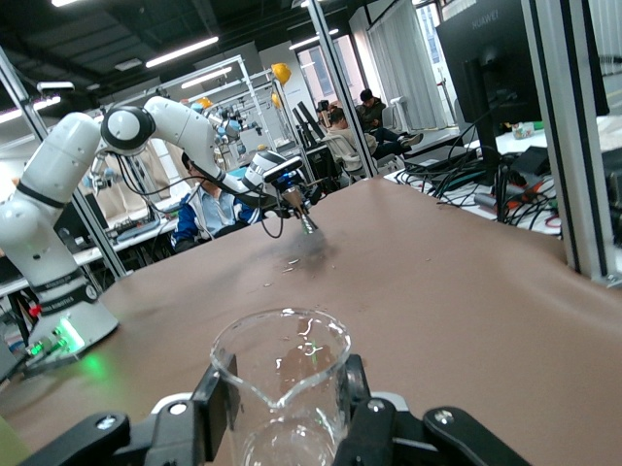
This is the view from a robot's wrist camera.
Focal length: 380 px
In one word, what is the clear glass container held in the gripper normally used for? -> Pouring
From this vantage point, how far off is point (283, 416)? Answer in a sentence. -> It's about 12.8 centimetres away.
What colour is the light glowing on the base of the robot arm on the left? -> The light on the base is green.
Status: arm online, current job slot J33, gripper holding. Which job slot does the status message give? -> Job slot J33
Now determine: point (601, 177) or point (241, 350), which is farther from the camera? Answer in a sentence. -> Point (601, 177), it's more distant.
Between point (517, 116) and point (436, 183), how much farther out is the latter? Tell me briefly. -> 18.8 centimetres behind.
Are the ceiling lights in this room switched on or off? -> Switched on
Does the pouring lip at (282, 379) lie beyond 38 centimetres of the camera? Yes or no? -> No.
